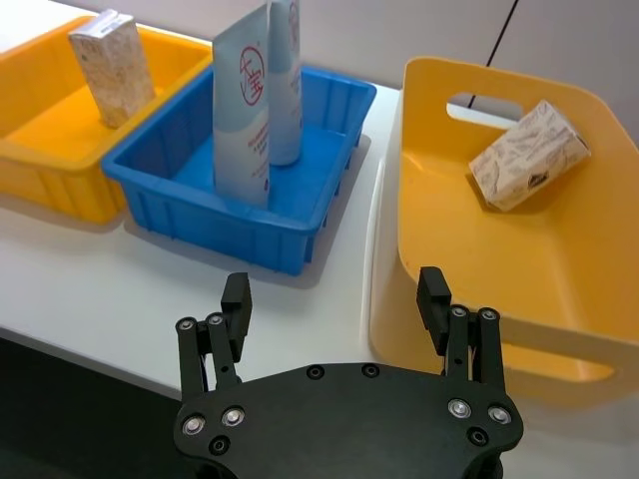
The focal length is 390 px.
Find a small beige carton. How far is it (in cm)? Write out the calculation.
Location: (111, 69)
Edge pixels: (86, 80), (145, 54)
Size in pixels = √((145 - 86)² + (80 - 54)²) = 64 px
True size ≈ 6.7 cm
Depth = focal length × true size / size in pixels = 390 × 6.7 / 64 = 40.8 cm
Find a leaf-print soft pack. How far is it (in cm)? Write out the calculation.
Location: (529, 154)
Edge pixels: (504, 134), (545, 184)
Size in pixels = √((545 - 504)² + (184 - 134)²) = 65 px
True size ≈ 6.8 cm
Depth = focal length × true size / size in pixels = 390 × 6.8 / 65 = 40.8 cm
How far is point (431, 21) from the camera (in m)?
0.515
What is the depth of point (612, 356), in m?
0.204
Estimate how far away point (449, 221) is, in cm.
40.4
